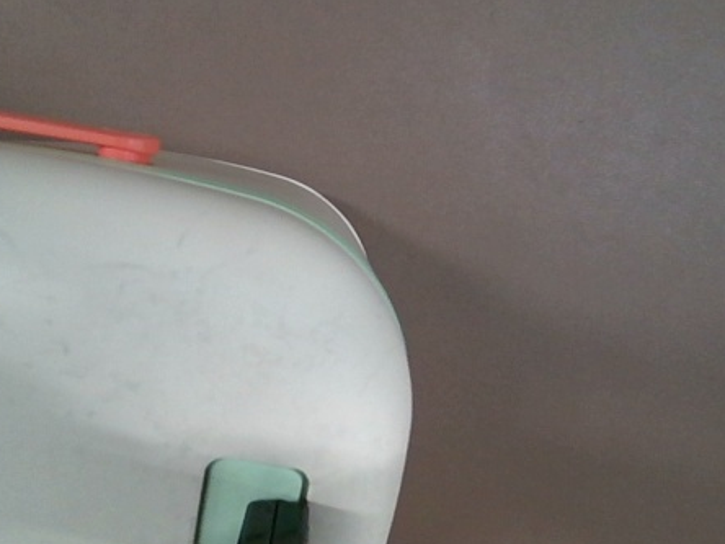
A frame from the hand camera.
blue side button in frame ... false
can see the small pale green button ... true
